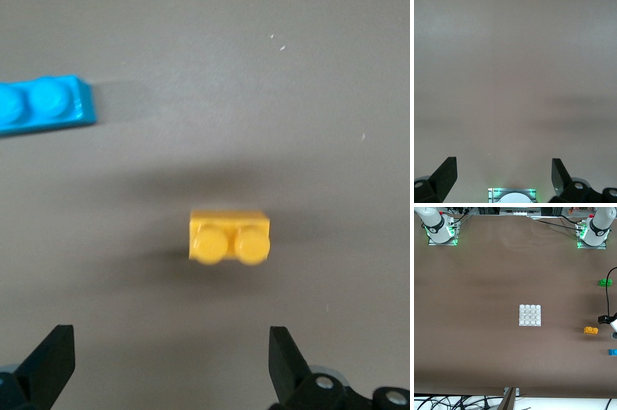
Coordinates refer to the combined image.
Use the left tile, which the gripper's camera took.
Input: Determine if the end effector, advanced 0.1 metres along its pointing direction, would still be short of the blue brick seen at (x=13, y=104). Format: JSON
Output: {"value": false}
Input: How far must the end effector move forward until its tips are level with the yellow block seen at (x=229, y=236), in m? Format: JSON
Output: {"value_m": 0.094}
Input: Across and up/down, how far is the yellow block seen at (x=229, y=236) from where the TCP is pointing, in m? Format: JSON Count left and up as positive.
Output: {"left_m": -0.037, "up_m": 0.033}
